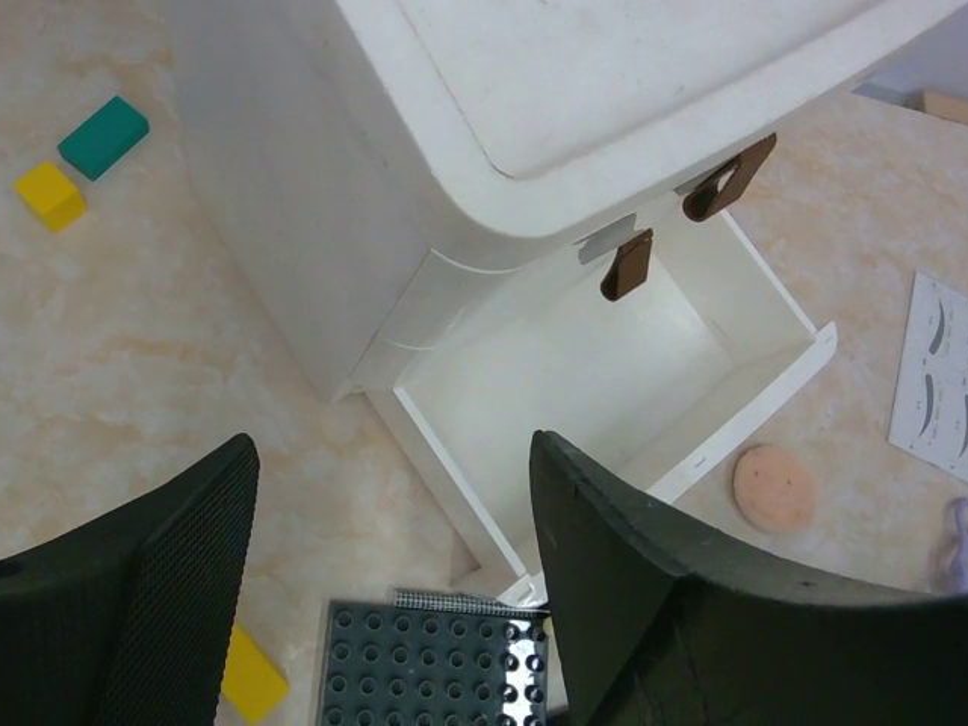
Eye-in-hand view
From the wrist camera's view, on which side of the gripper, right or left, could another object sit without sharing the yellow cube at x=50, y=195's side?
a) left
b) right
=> b
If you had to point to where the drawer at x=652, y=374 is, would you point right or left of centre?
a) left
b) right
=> b
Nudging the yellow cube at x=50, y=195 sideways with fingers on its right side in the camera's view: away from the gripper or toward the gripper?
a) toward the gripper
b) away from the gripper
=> b
